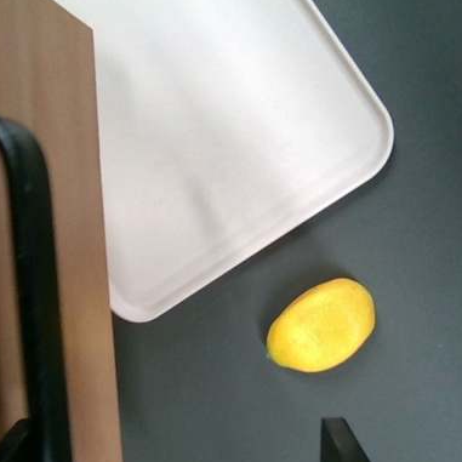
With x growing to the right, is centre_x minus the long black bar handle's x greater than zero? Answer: yes
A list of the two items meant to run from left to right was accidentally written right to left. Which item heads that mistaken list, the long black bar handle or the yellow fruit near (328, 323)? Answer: the yellow fruit
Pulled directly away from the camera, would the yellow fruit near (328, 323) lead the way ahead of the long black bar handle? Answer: yes
